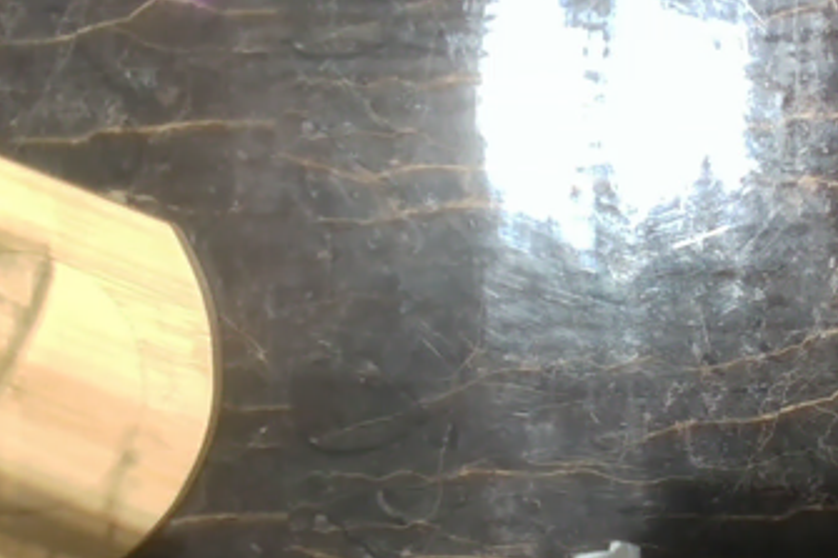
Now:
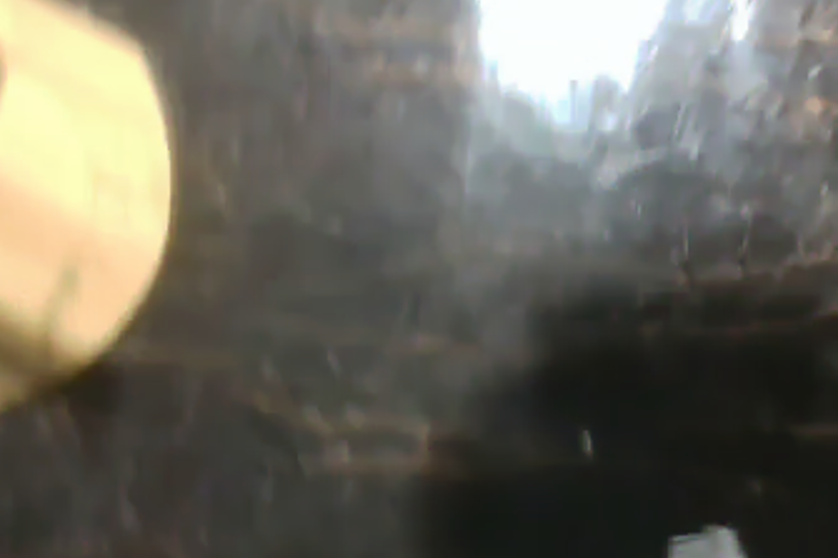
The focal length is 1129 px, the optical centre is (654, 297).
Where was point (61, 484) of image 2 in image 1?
out of view
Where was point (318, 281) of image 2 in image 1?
[359, 422]
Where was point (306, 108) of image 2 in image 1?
[330, 260]
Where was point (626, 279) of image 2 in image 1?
[653, 377]
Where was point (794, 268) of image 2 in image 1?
[815, 343]
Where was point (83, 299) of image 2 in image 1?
[142, 472]
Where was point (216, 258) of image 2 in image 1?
[261, 414]
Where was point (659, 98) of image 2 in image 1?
[660, 198]
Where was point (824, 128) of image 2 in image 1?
[821, 203]
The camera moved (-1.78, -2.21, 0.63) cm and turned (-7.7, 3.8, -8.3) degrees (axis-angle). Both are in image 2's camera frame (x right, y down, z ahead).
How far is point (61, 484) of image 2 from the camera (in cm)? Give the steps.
Match in image 1: out of view, so can't triangulate
Depth ≈ 41.9 cm
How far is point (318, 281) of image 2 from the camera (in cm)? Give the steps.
Match in image 1: (359, 422)
Lens distortion: small
With the camera's turn undone = (359, 422) rotated by (7.7, -3.8, 8.3) degrees = (274, 221)
Parallax in y = 221 - 281 = -60 px
Pixels from centre = 221 - 297 = -76 px
Depth = (focal length * move down - pixels from centre * move ahead) / parallax = (1129 * (-2.21) - (-76) * 0.63) / (-60) = (-2495.09 - (-47.88)) / (-60) = -2447.21 / (-60) = 40.8 cm
